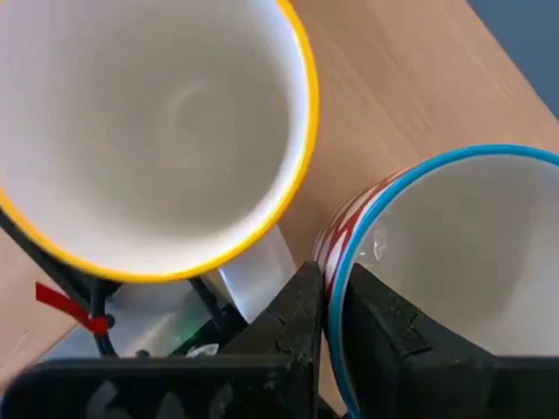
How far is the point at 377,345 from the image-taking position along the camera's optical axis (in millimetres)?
66

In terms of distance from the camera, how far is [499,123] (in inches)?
7.65

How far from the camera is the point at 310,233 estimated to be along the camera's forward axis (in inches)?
8.09

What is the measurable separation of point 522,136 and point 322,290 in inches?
6.73

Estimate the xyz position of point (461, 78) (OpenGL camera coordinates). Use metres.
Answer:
(0.095, 0.069, -0.193)

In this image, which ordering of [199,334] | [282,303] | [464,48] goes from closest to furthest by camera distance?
[282,303]
[464,48]
[199,334]

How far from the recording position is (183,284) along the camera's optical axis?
232 millimetres

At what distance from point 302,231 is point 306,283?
0.384 feet

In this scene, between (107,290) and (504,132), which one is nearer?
(504,132)

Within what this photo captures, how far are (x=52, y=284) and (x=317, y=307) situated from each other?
23.8 cm

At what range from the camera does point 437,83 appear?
0.634 ft

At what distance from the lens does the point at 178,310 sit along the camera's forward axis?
0.234 m

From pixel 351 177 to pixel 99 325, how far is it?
168 mm

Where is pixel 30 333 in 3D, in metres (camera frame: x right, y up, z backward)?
(-0.167, -0.083, -0.257)

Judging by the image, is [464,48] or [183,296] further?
[183,296]

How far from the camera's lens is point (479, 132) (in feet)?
0.640

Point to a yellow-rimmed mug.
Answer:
(142,128)

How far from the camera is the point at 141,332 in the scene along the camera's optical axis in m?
0.238
